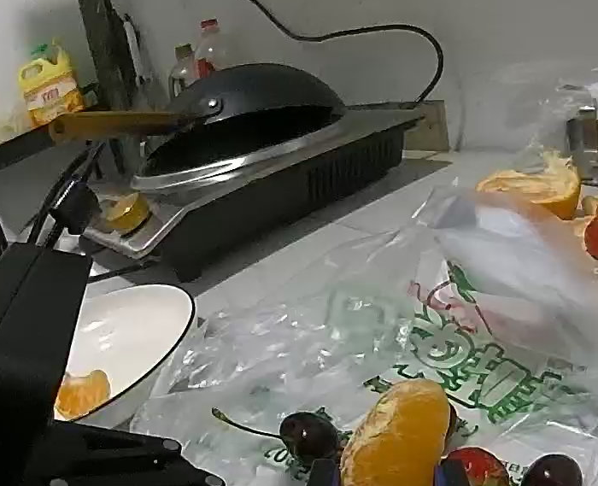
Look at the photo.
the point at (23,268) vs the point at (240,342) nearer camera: point at (23,268)
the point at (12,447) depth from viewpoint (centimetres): 8.6
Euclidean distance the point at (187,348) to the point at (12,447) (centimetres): 21.2
